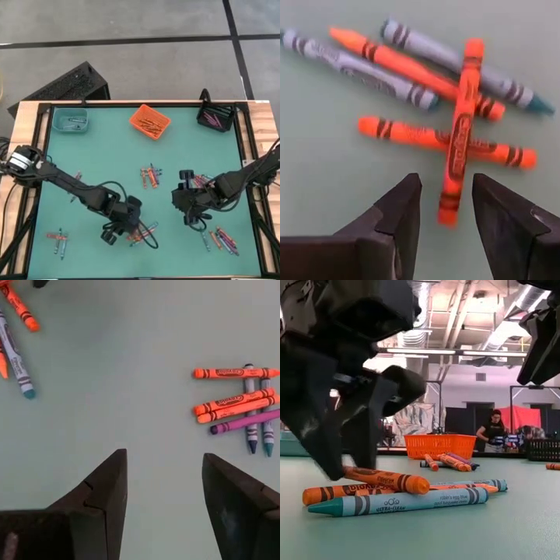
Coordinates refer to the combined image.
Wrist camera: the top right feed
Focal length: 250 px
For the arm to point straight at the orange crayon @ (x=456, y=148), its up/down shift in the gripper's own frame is 1.5 centimetres up.
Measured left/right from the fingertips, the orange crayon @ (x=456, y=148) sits 0.4 centimetres right.
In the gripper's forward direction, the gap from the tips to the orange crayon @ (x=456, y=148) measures 0.7 centimetres.
